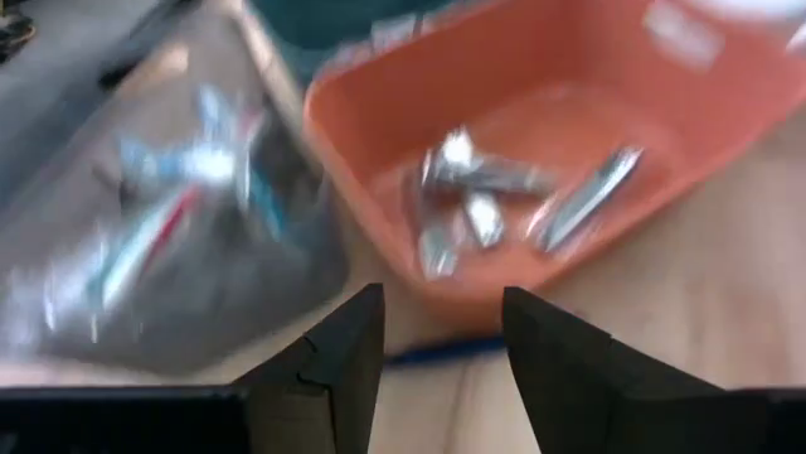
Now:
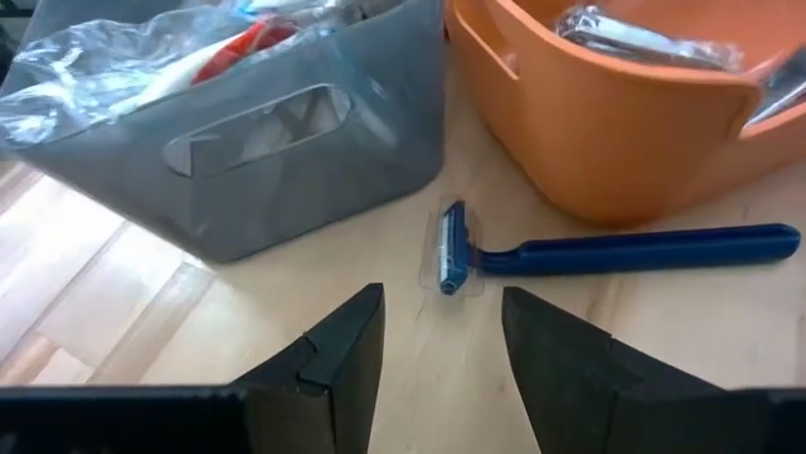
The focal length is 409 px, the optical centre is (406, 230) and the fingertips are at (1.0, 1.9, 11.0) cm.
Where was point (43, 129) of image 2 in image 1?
[30, 333]
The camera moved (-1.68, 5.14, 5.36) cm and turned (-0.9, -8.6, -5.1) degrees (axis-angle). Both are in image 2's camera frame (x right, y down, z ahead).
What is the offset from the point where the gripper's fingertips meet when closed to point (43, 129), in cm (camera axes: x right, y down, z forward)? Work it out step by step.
Match in image 1: (30, 333)
Lens distortion: small
With the camera's turn undone = (30, 333) rotated by (0.9, 8.6, 5.1) degrees = (125, 288)
Disparity in y = 288 - 129 = 159 px
Pixels from centre = 288 - 230 = 58 px
Depth = (focal length · move down - pixels from centre · move ahead) / disparity = (409 · 5.14 - 58 · 5.36) / 159 = (2102.26 - 310.88) / 159 = 1791.38 / 159 = 11.3 cm
Right of the camera ≈ -10.2 cm
Down from the camera ≈ -2.8 cm
From the fingertips = (right, down, depth) - fingertips = (-10.2, -2.8, 11.3) - (1.0, 1.9, 11.0) = (-11.2, -4.7, 0.3) cm
Between the fingers? no
